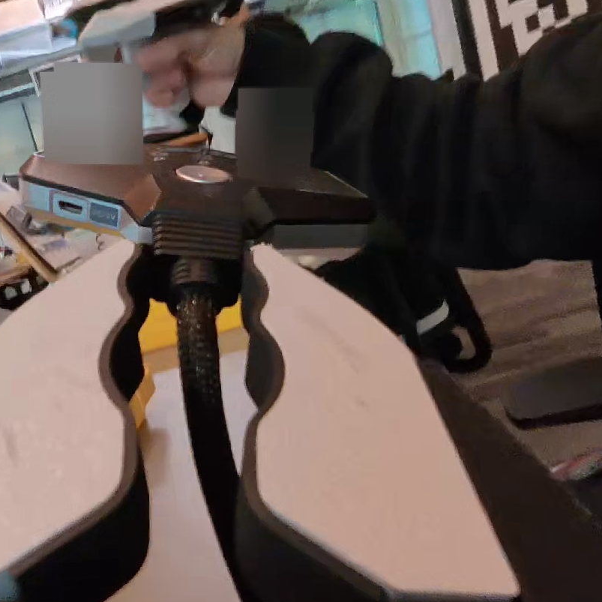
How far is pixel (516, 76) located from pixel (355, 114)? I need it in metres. 0.117 metres
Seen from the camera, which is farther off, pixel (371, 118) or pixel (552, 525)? pixel (371, 118)
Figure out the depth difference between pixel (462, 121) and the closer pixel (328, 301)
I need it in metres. 0.386 metres
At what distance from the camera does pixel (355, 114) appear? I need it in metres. 0.504 metres
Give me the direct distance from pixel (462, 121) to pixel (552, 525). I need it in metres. 0.459 metres
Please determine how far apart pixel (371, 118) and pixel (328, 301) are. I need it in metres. 0.420 metres
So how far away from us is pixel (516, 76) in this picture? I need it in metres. 0.487 metres
